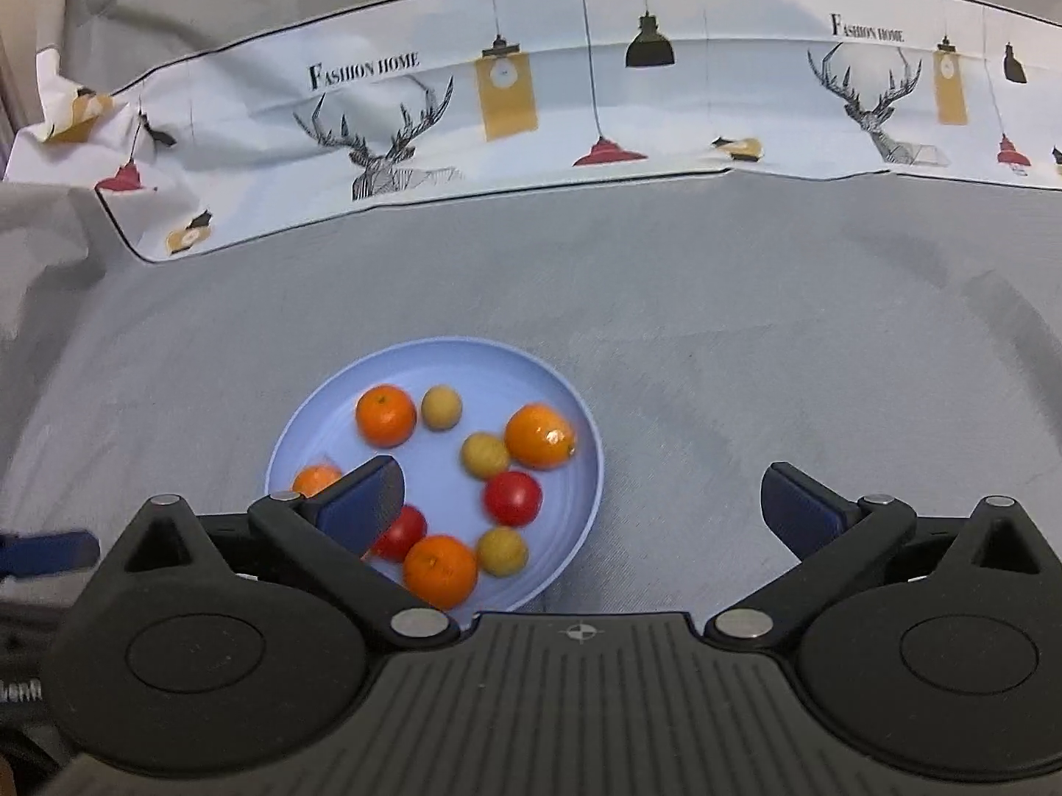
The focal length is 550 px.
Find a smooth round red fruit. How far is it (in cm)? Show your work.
Position in the image: (513, 496)
Opposite edges: (483, 498), (542, 498)
Size in pixels = 542 − 483 = 59 px
Physical size ≈ 3.2 cm
Depth = focal length × physical size ÷ size in pixels = 550 × 3.2 ÷ 59 = 29.8 cm
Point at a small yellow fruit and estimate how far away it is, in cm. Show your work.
Position in the image: (439, 404)
Opposite edges: (441, 385), (441, 430)
Size in pixels = 430 − 385 = 45 px
Physical size ≈ 2.9 cm
Depth = focal length × physical size ÷ size in pixels = 550 × 2.9 ÷ 45 = 35.4 cm
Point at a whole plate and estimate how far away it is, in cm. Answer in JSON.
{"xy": [492, 377], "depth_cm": 35.7}
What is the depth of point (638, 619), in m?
0.057
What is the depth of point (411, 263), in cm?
45.9
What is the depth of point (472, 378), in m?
0.359
